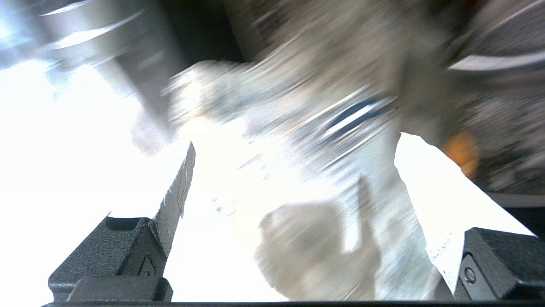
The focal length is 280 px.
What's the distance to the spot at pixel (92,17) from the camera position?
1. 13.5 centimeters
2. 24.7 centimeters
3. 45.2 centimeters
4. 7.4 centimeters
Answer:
2
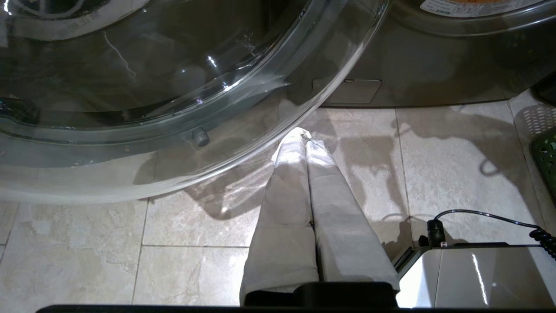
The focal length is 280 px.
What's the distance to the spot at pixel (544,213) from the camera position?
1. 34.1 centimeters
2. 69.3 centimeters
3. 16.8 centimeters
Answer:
2
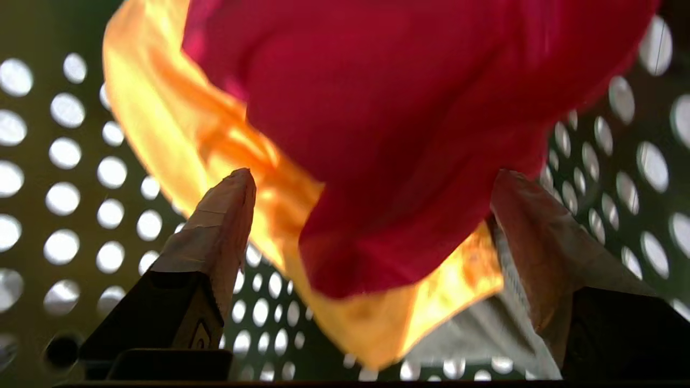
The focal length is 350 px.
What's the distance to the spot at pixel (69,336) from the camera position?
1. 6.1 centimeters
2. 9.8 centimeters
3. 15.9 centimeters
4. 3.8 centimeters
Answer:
3
